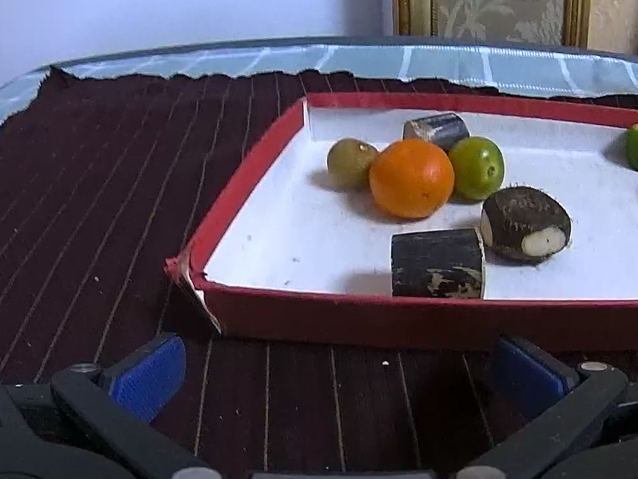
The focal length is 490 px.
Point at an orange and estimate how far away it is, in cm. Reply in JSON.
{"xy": [410, 177], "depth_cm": 23.9}
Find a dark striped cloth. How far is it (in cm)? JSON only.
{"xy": [29, 268], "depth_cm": 23.1}
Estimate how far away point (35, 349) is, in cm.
18.1
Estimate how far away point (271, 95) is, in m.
0.42
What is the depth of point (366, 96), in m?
0.32
